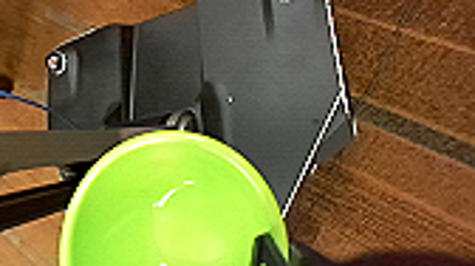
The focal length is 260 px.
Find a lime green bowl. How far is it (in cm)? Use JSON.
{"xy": [173, 207], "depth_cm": 16.9}
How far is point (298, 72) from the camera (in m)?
0.42
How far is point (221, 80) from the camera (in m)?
0.46
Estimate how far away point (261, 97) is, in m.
0.43
